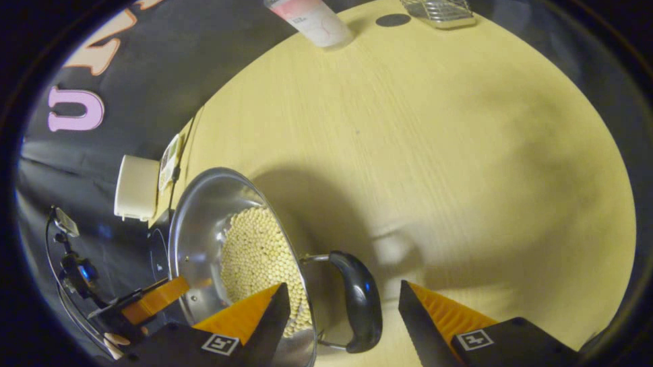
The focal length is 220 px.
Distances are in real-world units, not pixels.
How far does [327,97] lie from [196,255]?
0.31 metres

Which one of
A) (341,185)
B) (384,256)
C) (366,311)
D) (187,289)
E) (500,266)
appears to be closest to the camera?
(366,311)

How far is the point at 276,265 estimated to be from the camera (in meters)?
0.22

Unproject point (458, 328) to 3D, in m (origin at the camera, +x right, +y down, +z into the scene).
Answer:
(0.061, 0.076, 0.065)

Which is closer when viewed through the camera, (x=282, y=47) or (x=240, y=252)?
(x=240, y=252)

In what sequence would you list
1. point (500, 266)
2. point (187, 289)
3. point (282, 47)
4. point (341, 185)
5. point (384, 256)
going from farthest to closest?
point (282, 47)
point (187, 289)
point (341, 185)
point (384, 256)
point (500, 266)

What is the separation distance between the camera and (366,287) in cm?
10.0

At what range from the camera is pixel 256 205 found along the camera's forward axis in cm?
24.7

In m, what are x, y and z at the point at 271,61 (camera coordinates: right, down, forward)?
(-0.117, -0.287, 0.370)

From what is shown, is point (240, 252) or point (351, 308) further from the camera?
point (240, 252)

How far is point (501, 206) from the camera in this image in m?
0.13

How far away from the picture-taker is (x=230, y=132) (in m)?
0.36

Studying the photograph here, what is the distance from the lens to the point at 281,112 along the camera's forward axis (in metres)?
0.29

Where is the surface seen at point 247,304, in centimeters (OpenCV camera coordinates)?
(-4.9, 8.0, 10.4)

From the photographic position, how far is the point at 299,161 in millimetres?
250

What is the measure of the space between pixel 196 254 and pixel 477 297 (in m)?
0.35

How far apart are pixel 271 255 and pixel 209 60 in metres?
0.49

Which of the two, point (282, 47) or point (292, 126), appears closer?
point (292, 126)

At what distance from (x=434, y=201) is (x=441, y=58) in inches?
7.37

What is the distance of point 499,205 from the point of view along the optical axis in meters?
0.13

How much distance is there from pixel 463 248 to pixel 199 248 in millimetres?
326

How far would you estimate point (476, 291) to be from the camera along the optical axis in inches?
4.75

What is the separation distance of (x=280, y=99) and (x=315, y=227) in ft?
0.74
